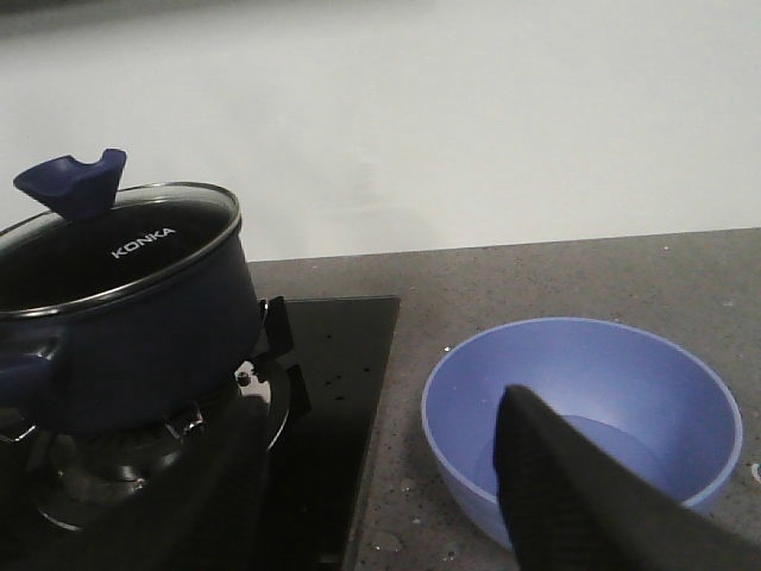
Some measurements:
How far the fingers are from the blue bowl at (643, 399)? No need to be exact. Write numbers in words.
two hundred sixty-six millimetres
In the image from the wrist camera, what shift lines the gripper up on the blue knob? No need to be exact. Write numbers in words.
one hundred sixty-seven millimetres to the left, then zero millimetres up
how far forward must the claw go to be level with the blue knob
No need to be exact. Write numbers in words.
two hundred twenty-four millimetres
